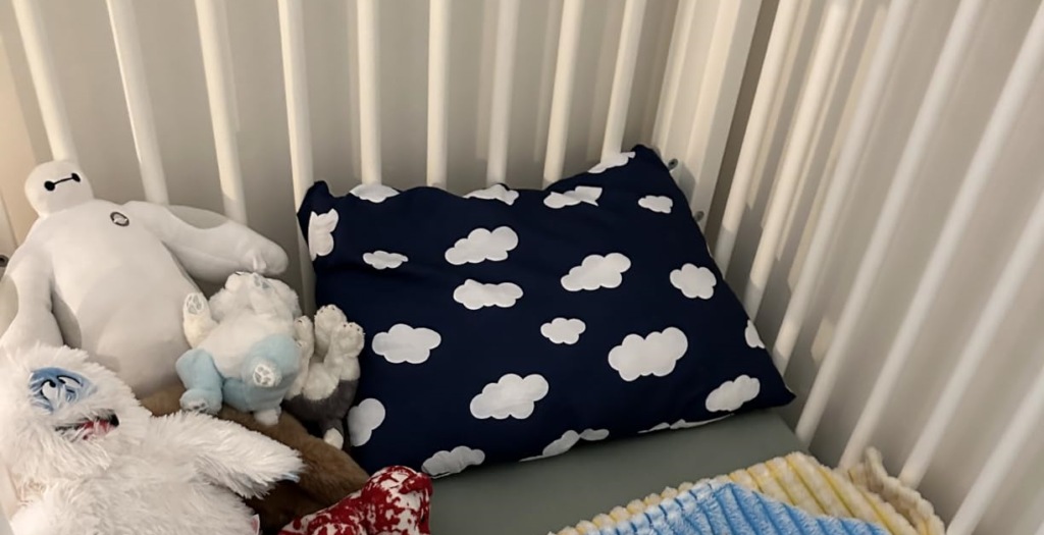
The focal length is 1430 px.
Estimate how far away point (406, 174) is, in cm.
167.0
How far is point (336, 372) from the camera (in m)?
1.459
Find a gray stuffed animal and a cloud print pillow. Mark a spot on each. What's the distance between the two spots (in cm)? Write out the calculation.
Gray stuffed animal: at (326, 372), depth ≈ 145.9 cm
Cloud print pillow: at (532, 317), depth ≈ 151.5 cm
Offset across the image ≈ 21.8 cm
Depth offset = 151.5 - 145.9 = 5.6 cm
Total distance = √(offset across the image² + depth offset²) = √(21.8² + 5.6²) = 22.5 cm
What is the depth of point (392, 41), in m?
1.565
